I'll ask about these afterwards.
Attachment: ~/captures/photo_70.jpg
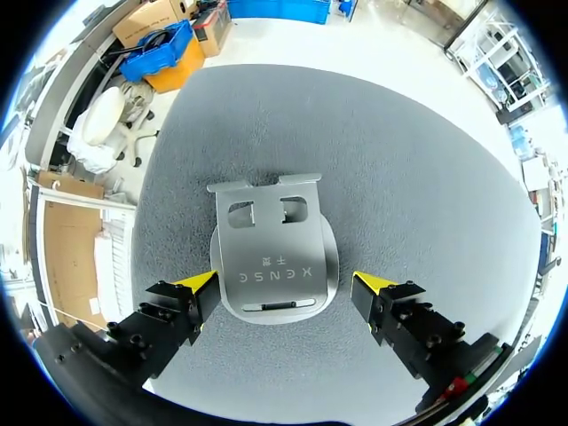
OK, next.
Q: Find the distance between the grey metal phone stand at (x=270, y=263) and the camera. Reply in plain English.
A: Looks like 9.9 centimeters.
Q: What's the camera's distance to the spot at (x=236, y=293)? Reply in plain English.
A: Roughly 9.7 centimeters.
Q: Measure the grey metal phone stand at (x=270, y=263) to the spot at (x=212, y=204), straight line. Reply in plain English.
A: Roughly 5.5 centimeters in a straight line.
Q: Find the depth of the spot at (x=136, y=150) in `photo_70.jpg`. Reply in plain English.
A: The camera is 85.1 centimeters from the spot at (x=136, y=150) in `photo_70.jpg`.
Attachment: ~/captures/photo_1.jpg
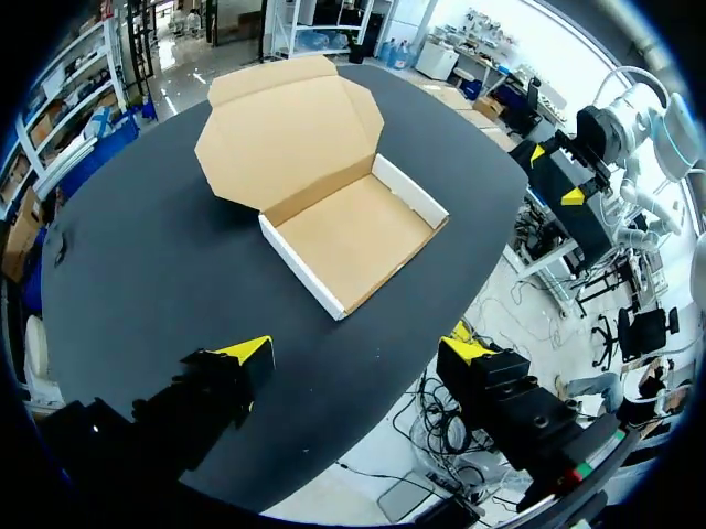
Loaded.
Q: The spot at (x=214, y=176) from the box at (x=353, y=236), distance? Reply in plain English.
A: roughly 18.0 centimeters
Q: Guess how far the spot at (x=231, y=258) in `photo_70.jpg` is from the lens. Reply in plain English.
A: I'd estimate 9.9 centimeters.
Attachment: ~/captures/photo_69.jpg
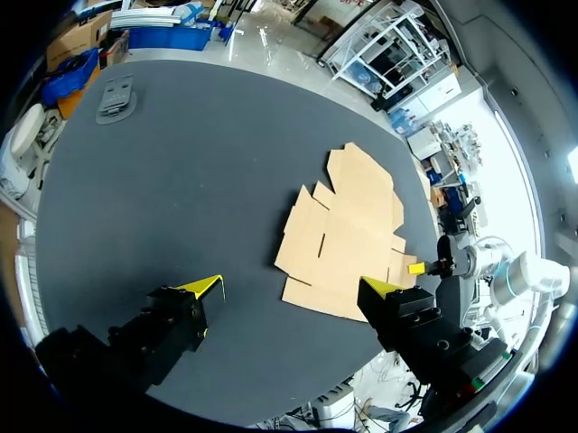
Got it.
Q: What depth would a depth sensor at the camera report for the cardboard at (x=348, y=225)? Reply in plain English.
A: 35.5 centimeters.
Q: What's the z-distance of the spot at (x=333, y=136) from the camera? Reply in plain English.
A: I'd estimate 43.3 centimeters.
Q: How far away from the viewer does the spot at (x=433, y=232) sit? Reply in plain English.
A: The camera is 65.3 centimeters from the spot at (x=433, y=232).
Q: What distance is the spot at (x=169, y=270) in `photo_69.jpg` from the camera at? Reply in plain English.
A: The camera is 18.3 centimeters from the spot at (x=169, y=270) in `photo_69.jpg`.
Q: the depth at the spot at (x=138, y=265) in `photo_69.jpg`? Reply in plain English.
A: The depth is 16.4 centimeters.
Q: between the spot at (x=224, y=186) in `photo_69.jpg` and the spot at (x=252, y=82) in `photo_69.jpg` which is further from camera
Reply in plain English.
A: The farther one is the spot at (x=252, y=82) in `photo_69.jpg`.
